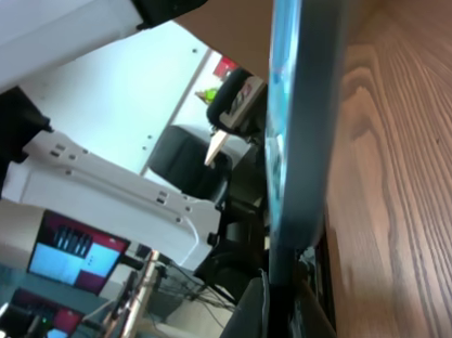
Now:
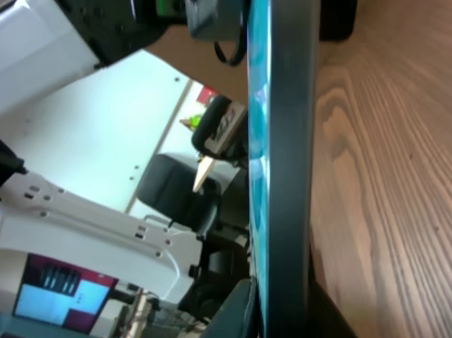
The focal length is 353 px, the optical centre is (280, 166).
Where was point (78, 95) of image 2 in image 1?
[94, 63]
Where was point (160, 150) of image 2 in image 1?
[174, 121]
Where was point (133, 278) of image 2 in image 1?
[152, 242]
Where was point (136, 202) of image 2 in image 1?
[147, 171]
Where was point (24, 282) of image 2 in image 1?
[38, 241]
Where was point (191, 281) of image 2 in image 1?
[209, 248]
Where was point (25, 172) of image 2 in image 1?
[51, 131]
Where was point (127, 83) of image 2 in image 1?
[144, 52]
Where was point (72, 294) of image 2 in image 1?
[83, 256]
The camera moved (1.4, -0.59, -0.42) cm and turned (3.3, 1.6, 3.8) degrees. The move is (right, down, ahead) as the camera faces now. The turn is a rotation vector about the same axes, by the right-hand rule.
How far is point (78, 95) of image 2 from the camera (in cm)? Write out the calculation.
Match in image 1: (94, 63)
Lens distortion: small
Corrected for the turn = (94, 63) rotated by (-3.3, -1.6, -3.8) degrees = (78, 96)
Shift in y = 96 - 95 = 1 px, too small to triangulate
Estimated depth ≈ 228.3 cm
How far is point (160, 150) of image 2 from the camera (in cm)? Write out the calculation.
Match in image 1: (174, 121)
Lens distortion: small
Corrected for the turn = (174, 121) rotated by (-3.3, -1.6, -3.8) degrees = (162, 149)
Shift in x = 162 - 160 = 2 px, too small to triangulate
Estimated depth ≈ 251.7 cm
